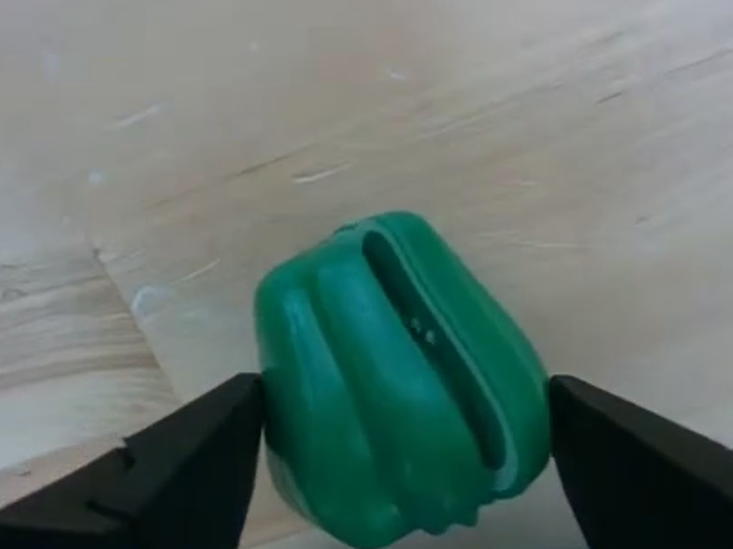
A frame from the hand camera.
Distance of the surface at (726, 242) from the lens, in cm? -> The depth is 15.2 centimeters.
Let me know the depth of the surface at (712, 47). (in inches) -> Maybe 5.3 inches.
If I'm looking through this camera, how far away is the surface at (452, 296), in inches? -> About 4.3 inches.
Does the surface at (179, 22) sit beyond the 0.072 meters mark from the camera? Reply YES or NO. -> YES
